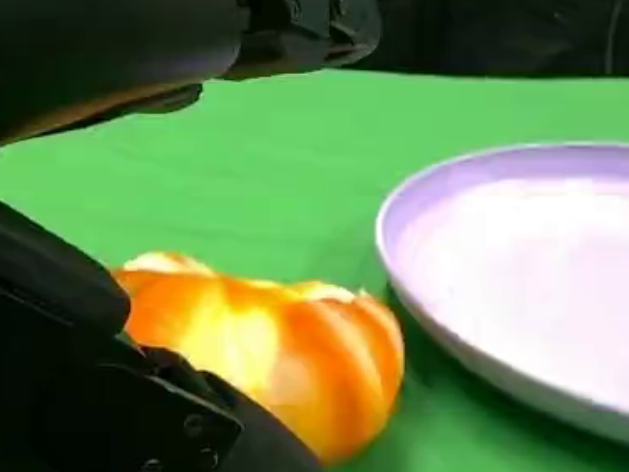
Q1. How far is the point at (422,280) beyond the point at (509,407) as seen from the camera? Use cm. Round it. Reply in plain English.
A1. The depth of the point at (422,280) exceeds that of the point at (509,407) by 5 centimetres.

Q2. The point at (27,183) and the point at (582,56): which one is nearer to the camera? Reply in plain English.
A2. The point at (27,183) and the point at (582,56) differ in depth, and the closer of them is the point at (27,183).

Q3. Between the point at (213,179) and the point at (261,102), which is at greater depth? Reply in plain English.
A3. Of the point at (213,179) and the point at (261,102), the more distant from the viewpoint is the point at (261,102).

